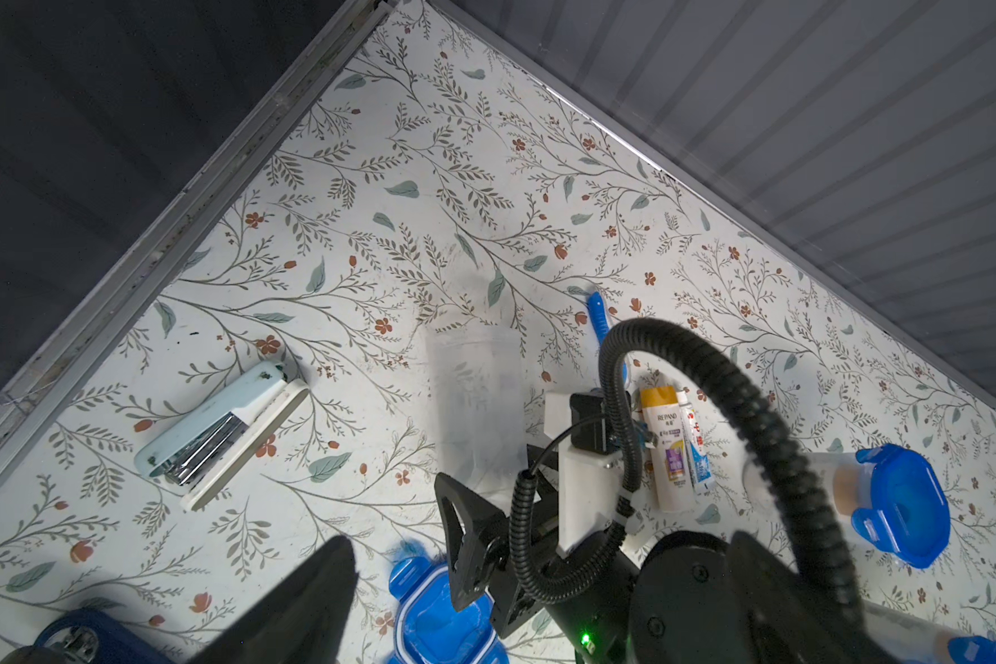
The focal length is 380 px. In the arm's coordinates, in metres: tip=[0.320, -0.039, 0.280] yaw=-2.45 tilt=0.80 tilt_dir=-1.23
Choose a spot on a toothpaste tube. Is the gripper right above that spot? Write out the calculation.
Toothpaste tube: pixel (695, 452)
Where the gripper would land: (451, 489)
Offset right in the picture ≈ 0.275 m
Offset up in the picture ≈ 0.019 m
Picture right, in the arm's axes = (cos(yaw), sin(yaw)) = (cos(-2.45), sin(-2.45)) = (-0.770, -0.638)
Picture up, in the arm's axes = (-sin(yaw), cos(yaw)) = (0.638, -0.770)
Move = offset right × picture right + offset up × picture up = 0.275 × (-0.770, -0.638) + 0.019 × (0.638, -0.770) = (-0.200, -0.190) m
New position = tip + move = (0.320, -0.039) + (-0.200, -0.190) = (0.120, -0.229) m
Length of the move = √((-0.200)² + (-0.190)²) = 0.276 m
Lined up (within 0.02 m)? 0.276 ≥ 0.02, so no
